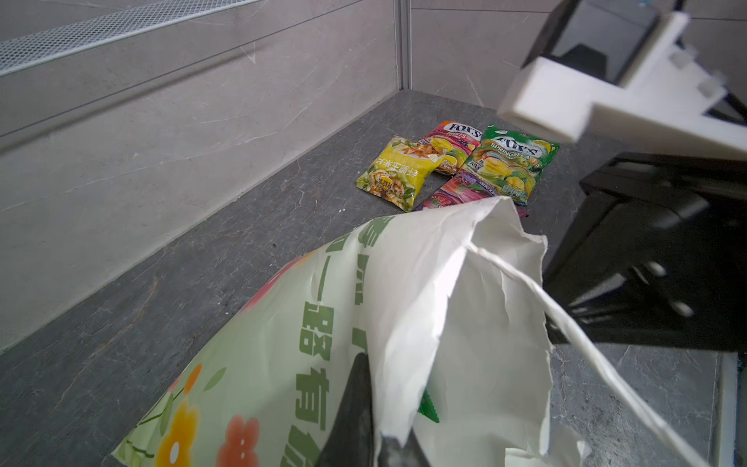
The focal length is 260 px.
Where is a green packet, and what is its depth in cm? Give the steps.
Pixel: (512, 156)
Edges: (481, 142), (541, 176)
Span in the image = √((541 - 481)² + (176 - 142)²) = 69 px
Actual span ≈ 11.8 cm
Distance = focal length · actual span / span in the image = 260 · 11.8 / 69 = 44.5 cm
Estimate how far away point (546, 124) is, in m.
0.106
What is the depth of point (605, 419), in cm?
25.6
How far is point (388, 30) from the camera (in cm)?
72.4
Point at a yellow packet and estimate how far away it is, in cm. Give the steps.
Pixel: (405, 162)
Edges: (382, 197), (415, 142)
Span in the image = √((415 - 382)² + (197 - 142)²) = 64 px
Actual span ≈ 12.6 cm
Distance = focal length · actual span / span in the image = 260 · 12.6 / 64 = 51.2 cm
